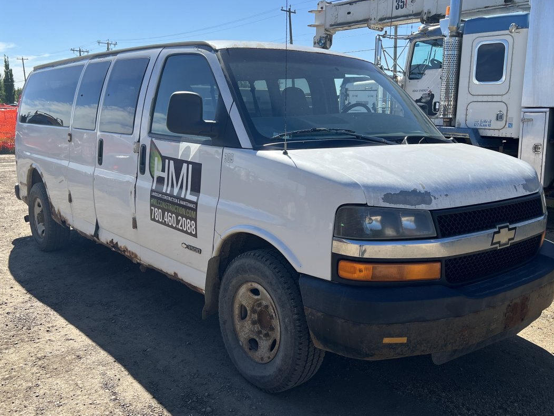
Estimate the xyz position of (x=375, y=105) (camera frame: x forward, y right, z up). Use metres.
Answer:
(4.09, 0.78, 0.81)

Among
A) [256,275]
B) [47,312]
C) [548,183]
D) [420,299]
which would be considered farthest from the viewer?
[548,183]

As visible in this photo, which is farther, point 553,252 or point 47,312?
point 47,312

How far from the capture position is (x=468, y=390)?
3279mm

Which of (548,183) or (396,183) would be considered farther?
(548,183)

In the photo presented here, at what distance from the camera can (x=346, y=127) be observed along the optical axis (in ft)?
11.7

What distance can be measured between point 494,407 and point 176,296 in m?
2.91

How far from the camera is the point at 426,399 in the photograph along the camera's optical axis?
125 inches

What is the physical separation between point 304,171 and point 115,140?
236 cm

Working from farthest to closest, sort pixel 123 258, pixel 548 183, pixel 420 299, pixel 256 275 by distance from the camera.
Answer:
pixel 548 183
pixel 123 258
pixel 256 275
pixel 420 299

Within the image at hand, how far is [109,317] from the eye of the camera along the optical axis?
448cm

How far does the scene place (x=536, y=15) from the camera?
25.1ft

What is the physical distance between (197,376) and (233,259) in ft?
2.62

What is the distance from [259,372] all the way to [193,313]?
4.64 feet

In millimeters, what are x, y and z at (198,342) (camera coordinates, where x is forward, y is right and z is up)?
(3978, -576, -996)

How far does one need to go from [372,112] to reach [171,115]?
1.48m

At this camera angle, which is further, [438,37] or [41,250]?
[438,37]

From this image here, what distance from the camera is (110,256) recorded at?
247 inches

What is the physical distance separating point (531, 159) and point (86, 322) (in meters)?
6.68

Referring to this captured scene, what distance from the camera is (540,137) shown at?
7770mm

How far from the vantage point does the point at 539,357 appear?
3.69 meters

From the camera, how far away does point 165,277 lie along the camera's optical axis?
551 centimetres

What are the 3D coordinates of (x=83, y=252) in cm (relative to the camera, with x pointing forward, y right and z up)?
(646, -232, -53)
